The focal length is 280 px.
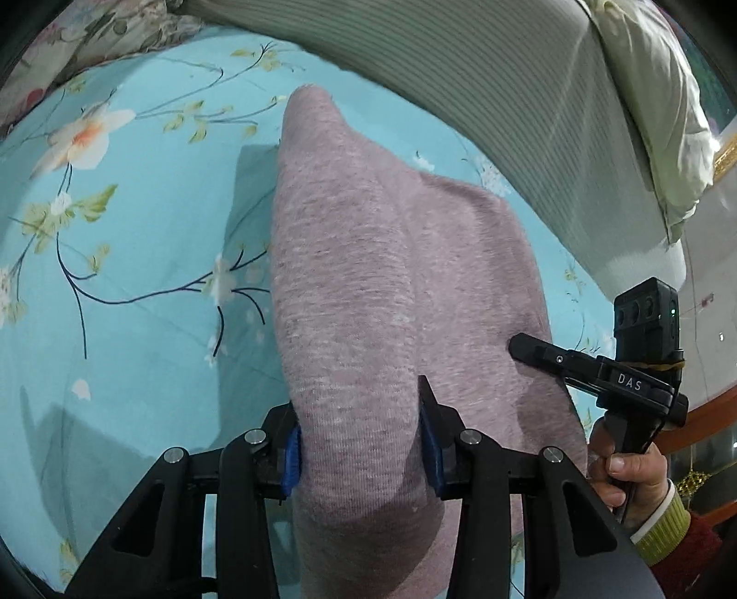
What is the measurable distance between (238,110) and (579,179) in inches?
21.23

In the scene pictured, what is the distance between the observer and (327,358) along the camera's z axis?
93 millimetres

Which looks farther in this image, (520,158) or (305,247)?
(520,158)

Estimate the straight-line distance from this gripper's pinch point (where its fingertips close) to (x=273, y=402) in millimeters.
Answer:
53

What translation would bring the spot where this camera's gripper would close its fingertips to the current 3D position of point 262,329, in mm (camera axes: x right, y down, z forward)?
(-58, -23, 26)

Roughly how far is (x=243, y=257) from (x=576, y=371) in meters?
0.256

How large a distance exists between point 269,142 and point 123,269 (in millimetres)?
158

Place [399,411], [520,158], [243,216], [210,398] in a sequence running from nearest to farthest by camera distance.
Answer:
[399,411]
[210,398]
[243,216]
[520,158]

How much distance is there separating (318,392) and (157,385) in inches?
3.71

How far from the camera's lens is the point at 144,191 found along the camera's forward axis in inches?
5.55

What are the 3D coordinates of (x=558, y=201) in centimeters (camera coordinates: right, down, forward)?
(36.3, -20.0, 41.0)

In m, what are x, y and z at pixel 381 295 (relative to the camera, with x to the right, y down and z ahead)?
(0.006, -0.005, 0.099)

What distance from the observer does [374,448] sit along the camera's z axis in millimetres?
84

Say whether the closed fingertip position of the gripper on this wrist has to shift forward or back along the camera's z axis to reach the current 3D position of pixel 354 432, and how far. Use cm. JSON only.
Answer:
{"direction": "back", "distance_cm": 4.5}

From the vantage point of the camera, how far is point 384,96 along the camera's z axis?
30.8cm

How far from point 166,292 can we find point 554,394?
286 millimetres

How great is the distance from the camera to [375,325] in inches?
3.75

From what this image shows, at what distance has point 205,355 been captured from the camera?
13.4cm

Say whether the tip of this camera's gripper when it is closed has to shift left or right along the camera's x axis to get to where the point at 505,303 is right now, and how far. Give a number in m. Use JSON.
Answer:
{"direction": "right", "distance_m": 0.112}

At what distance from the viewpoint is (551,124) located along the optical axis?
31.2 centimetres

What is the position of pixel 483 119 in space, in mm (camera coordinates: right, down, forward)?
(185, -292, 339)

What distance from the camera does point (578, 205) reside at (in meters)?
0.404

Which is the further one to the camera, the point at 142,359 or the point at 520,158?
the point at 520,158

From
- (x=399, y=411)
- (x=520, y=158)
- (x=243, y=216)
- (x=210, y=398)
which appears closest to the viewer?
(x=399, y=411)

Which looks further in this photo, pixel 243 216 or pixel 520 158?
pixel 520 158

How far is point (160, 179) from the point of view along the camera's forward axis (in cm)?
15.0

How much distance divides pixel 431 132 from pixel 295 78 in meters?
0.192
